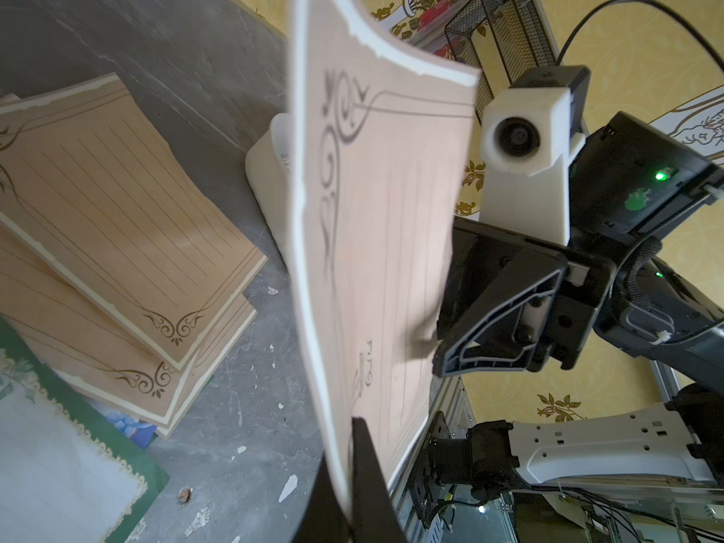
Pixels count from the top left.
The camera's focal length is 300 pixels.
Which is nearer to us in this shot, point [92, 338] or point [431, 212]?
point [431, 212]

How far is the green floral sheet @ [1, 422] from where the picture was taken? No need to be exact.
Approximately 139 mm.

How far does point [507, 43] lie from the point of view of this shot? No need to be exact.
Depth: 631 mm.

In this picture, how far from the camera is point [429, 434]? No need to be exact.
It's about 564 mm away.

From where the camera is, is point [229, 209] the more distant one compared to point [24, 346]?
Yes.

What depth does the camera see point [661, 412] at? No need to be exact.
I'd estimate 389 mm.

